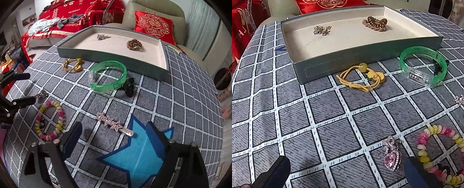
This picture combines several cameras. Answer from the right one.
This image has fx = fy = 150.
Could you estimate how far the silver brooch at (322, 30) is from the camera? 0.297 meters
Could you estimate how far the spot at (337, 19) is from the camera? 0.348 meters
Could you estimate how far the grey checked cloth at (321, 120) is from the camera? 0.152 meters
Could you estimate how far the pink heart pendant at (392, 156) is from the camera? 0.117 meters
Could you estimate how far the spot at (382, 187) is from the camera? 0.105 meters
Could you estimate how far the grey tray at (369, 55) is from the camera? 0.206 meters
